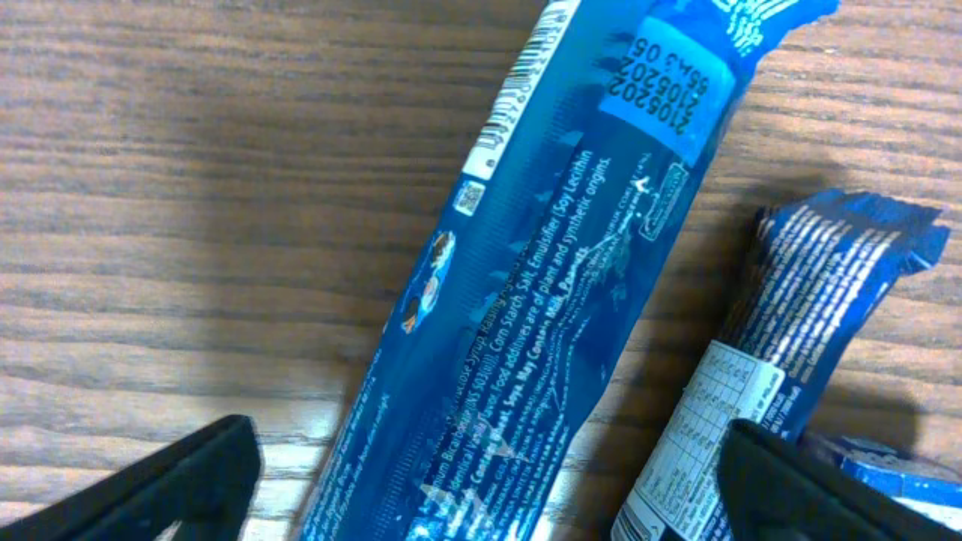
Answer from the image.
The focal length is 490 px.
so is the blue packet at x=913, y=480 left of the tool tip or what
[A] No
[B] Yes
[A]
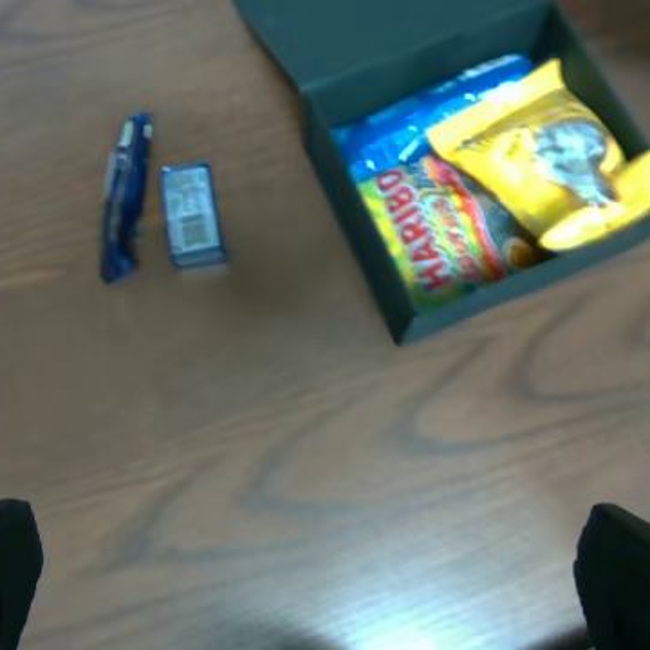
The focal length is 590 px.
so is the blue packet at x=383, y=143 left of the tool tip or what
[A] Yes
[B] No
[B]
